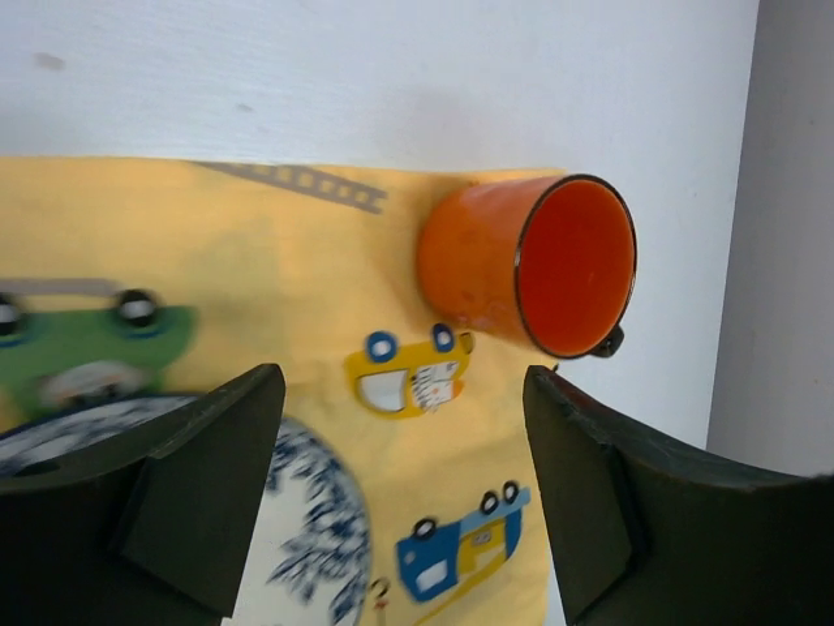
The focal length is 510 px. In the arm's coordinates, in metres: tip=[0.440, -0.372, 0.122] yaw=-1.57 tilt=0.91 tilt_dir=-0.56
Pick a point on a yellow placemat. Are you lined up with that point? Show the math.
Yellow placemat: at (282, 266)
Going straight down, the gripper lands at: (271, 324)
Offset right in the picture ≈ 0.006 m
Offset up in the picture ≈ 0.027 m
Picture right, in the arm's axes = (cos(yaw), sin(yaw)) = (cos(-1.57), sin(-1.57)) = (0.001, -1.000)
Picture up, in the arm's axes = (-sin(yaw), cos(yaw)) = (1.000, 0.001)
Move = offset right * picture right + offset up * picture up = 0.006 * (0.001, -1.000) + 0.027 * (1.000, 0.001) = (0.027, -0.006) m
Target = tip + move = (0.440, -0.372) + (0.027, -0.006) = (0.467, -0.378) m
Length of the move = sqrt(0.027^2 + (-0.006)^2) = 0.028 m
Lined up (within 0.02 m)? 0.028 >= 0.02, so no
